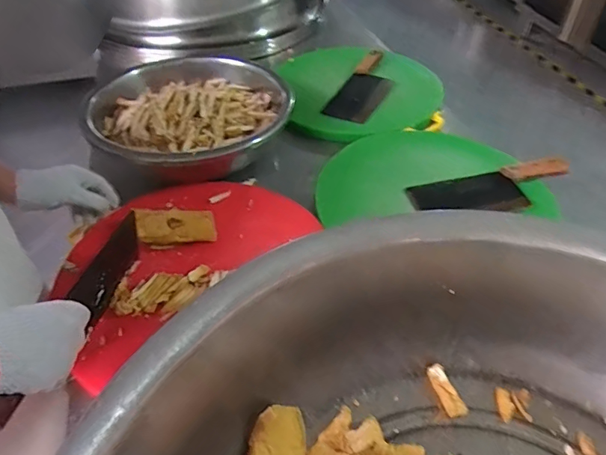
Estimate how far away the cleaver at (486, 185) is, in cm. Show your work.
Edge pixels: (412, 204), (569, 170)
Real size ≈ 28.5 cm
Size in the image = √((569 - 412)² + (204 - 170)²) = 161 px
Focal length ≈ 450 px
Distance = focal length · real size / size in the image = 450 · 28.5 / 161 = 79.7 cm
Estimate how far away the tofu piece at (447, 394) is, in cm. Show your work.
Edge pixels: (431, 365), (461, 416)
Real size ≈ 7.2 cm
Size in the image = √((461 - 431)² + (416 - 365)²) = 59 px
Distance = focal length · real size / size in the image = 450 · 7.2 / 59 = 54.9 cm
